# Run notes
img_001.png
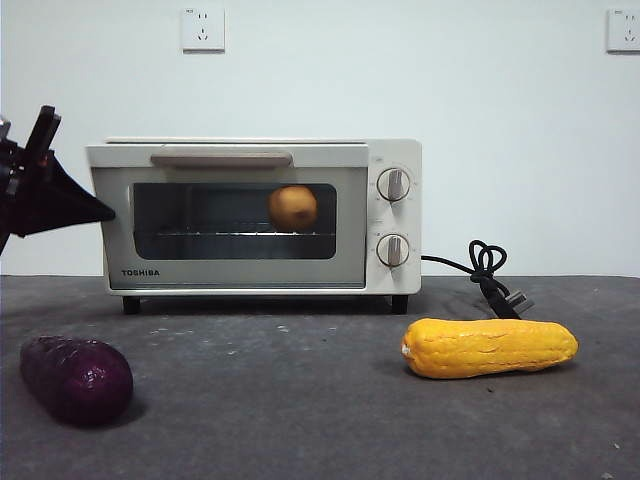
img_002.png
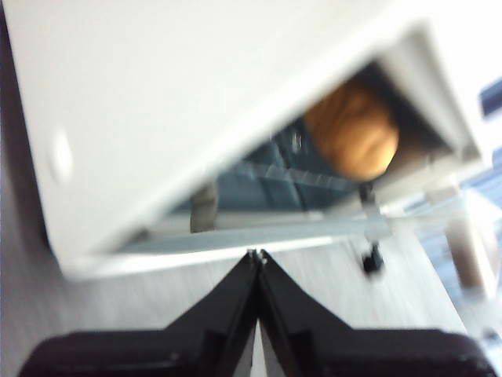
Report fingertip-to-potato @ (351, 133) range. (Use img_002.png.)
8.0 in.

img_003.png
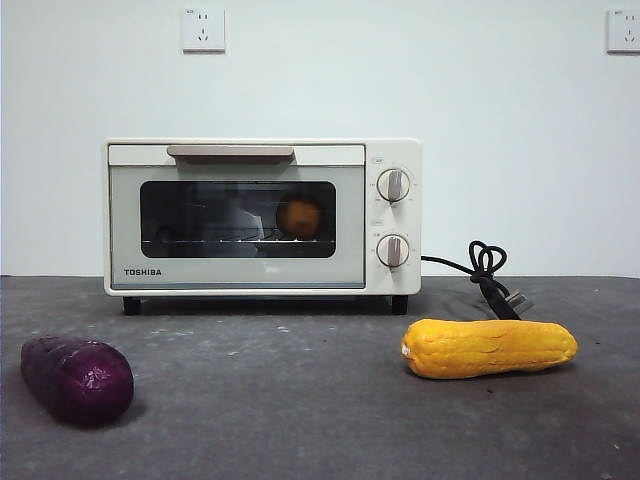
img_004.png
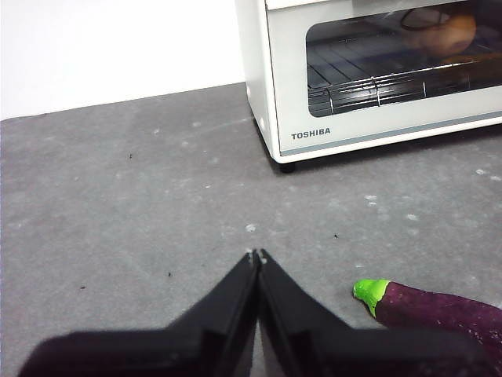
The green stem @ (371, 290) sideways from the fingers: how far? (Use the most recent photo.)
Right: 3.0 in.

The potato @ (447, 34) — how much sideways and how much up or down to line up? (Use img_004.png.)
Right: 7.0 in; up: 3.5 in.

